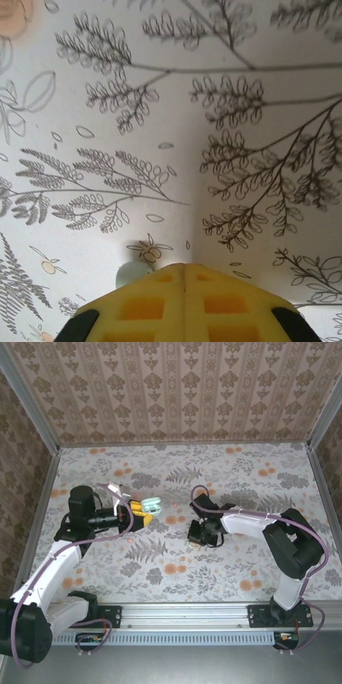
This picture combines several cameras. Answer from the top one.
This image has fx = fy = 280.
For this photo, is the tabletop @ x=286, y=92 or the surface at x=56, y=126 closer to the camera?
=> Comparing the tabletop @ x=286, y=92 and the surface at x=56, y=126, the smaller distance from the camera belongs to the tabletop @ x=286, y=92.
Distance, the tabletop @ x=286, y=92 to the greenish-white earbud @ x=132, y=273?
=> The 3D distance between the tabletop @ x=286, y=92 and the greenish-white earbud @ x=132, y=273 comes to 81 mm.
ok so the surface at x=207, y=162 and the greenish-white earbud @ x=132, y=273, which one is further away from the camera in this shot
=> Comparing the greenish-white earbud @ x=132, y=273 and the surface at x=207, y=162, the more distant object is the greenish-white earbud @ x=132, y=273.
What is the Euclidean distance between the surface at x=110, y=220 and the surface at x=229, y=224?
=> The actual distance between the surface at x=110, y=220 and the surface at x=229, y=224 is close to 45 mm.
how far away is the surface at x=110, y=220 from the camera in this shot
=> The estimated depth of the surface at x=110, y=220 from the camera is 105 mm.
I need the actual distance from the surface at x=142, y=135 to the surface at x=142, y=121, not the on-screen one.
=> A string stretched from the surface at x=142, y=135 to the surface at x=142, y=121 would measure 4 mm.
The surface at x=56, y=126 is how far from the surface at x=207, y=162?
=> From the surface at x=207, y=162 to the surface at x=56, y=126 it is 55 mm.
